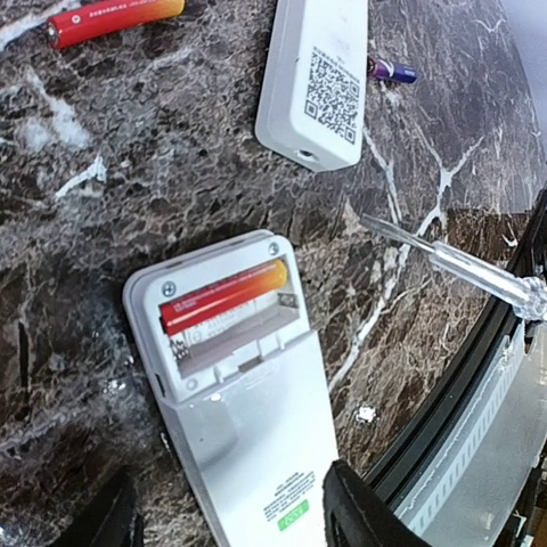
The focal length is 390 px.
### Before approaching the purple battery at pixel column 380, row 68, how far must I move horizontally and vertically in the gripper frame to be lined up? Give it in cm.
7.0 cm to the right / 11.2 cm up

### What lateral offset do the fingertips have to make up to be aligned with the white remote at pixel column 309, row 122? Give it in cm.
2.3 cm to the right

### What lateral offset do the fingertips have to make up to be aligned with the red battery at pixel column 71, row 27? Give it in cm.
4.3 cm to the left

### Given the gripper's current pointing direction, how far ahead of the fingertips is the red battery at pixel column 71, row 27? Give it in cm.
roughly 3.9 cm

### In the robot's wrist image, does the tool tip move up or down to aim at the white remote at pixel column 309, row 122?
up

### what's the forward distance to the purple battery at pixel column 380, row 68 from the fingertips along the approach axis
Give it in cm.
roughly 12.0 cm

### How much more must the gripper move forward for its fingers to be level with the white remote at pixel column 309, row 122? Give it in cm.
roughly 6.1 cm

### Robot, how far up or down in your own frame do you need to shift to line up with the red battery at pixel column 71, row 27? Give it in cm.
11.2 cm up

